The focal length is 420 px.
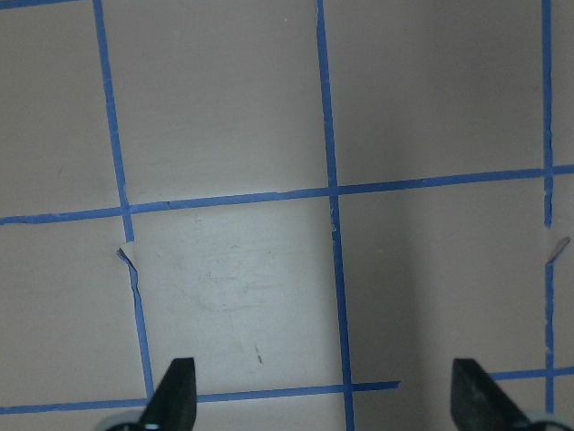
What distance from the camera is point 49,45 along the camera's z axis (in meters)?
0.464

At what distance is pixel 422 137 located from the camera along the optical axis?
0.467 meters

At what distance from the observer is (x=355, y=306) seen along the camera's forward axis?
0.495 meters

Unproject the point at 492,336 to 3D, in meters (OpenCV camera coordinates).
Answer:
(0.244, 0.143, 0.495)

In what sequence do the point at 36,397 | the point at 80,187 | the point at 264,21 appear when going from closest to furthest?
the point at 264,21 < the point at 80,187 < the point at 36,397

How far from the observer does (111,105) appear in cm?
47.2

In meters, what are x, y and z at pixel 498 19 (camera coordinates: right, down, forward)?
(0.228, -0.211, 0.449)

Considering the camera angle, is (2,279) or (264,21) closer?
(264,21)

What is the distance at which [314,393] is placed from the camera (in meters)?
0.510

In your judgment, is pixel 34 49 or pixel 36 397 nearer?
pixel 34 49

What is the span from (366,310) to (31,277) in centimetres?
40.1

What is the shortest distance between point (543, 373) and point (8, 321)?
25.52 inches

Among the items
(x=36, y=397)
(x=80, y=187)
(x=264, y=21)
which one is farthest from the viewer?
(x=36, y=397)

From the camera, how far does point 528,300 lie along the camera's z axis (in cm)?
48.8

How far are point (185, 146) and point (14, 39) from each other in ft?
0.725

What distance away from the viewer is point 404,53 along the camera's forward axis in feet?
1.495

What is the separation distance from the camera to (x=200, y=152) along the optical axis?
1.561 feet

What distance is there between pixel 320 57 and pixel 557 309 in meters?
0.400

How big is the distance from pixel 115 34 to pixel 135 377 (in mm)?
400

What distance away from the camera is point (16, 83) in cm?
47.1

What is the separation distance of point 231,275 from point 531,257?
34.8 cm

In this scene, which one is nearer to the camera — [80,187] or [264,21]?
[264,21]

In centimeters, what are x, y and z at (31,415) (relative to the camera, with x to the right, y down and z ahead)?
(-32.1, 25.1, 52.5)
